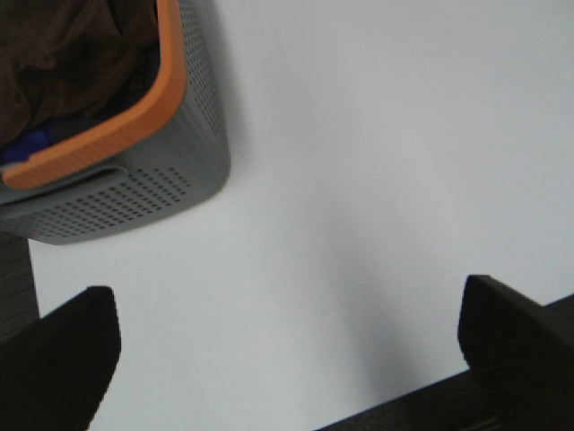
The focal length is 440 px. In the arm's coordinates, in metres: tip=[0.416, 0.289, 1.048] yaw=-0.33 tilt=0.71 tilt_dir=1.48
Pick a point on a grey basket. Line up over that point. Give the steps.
Grey basket: pixel (134, 197)
Where the gripper would land: (343, 334)
Error right in the picture: about -0.183 m
Error up in the picture: about 0.117 m
Picture right, in the arm's axes = (cos(yaw), sin(yaw)) = (cos(-0.33), sin(-0.33)) = (0.946, -0.324)
Picture up, in the arm's axes = (-sin(yaw), cos(yaw)) = (0.324, 0.946)
Move = error right * picture right + error up * picture up = -0.183 * (0.946, -0.324) + 0.117 * (0.324, 0.946) = (-0.135, 0.170) m
New position = tip + move = (0.416, 0.289) + (-0.135, 0.170) = (0.281, 0.459) m
Length of the move = sqrt((-0.135)^2 + 0.170^2) = 0.217 m
Lined up already (within 0.02 m)? 0.217 >= 0.02, so no
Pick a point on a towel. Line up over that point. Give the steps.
Towel: pixel (62, 54)
Where the gripper would land: (343, 334)
Error right in the picture: about -0.243 m
Error up in the picture: about 0.244 m
Picture right, in the arm's axes = (cos(yaw), sin(yaw)) = (cos(-0.33), sin(-0.33)) = (0.946, -0.324)
Picture up, in the arm's axes = (-sin(yaw), cos(yaw)) = (0.324, 0.946)
Move = error right * picture right + error up * picture up = -0.243 * (0.946, -0.324) + 0.244 * (0.324, 0.946) = (-0.151, 0.310) m
New position = tip + move = (0.416, 0.289) + (-0.151, 0.310) = (0.265, 0.599) m
Length of the move = sqrt((-0.151)^2 + 0.310^2) = 0.345 m
Lined up already (within 0.02 m)? 0.345 >= 0.02, so no
